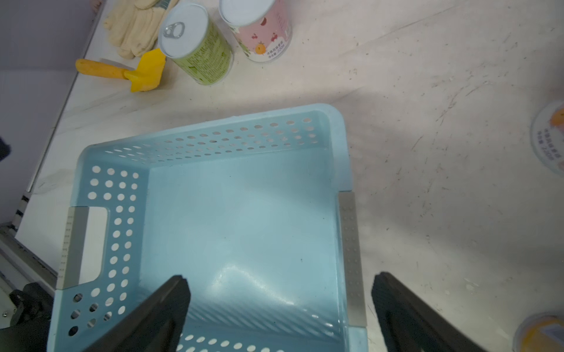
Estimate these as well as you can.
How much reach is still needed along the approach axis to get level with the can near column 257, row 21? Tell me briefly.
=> 19.9 cm from the fingertips.
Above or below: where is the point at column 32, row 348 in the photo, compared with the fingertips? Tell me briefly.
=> The point at column 32, row 348 appears below the fingertips in the photo.
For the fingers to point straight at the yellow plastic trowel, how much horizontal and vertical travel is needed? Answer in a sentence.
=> Shift it 23.5 cm left and 7.1 cm up.
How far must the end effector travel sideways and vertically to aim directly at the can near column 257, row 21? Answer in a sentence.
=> Move 2.5 cm left and 12.9 cm up.
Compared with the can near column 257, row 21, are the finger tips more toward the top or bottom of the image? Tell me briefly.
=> The finger tips are nearer the bottom of the image than the can near column 257, row 21.
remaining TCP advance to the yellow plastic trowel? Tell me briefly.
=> About 30.6 cm along the axis.
